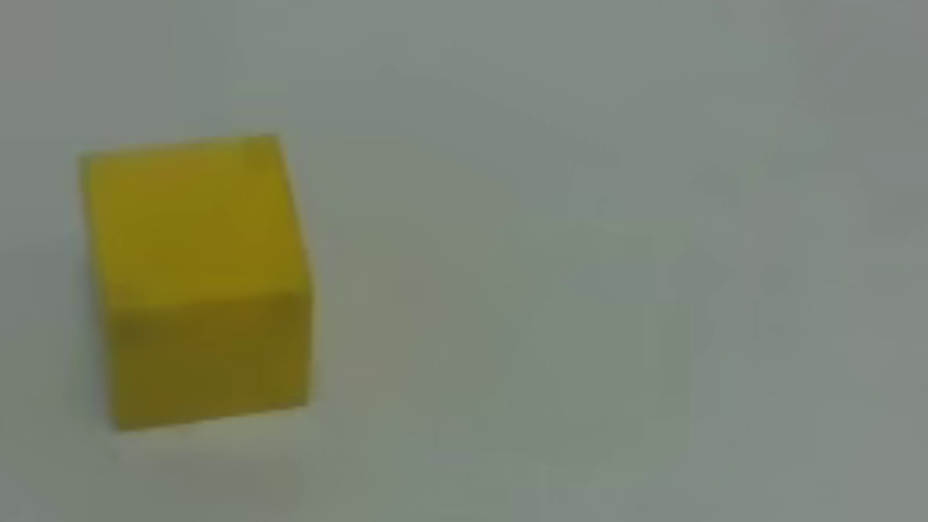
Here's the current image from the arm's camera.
How much is the width of the yellow cube seen at (x=194, y=222)?
a: 0.039 metres
b: 0.019 metres
c: 0.080 metres
d: 0.162 metres
a
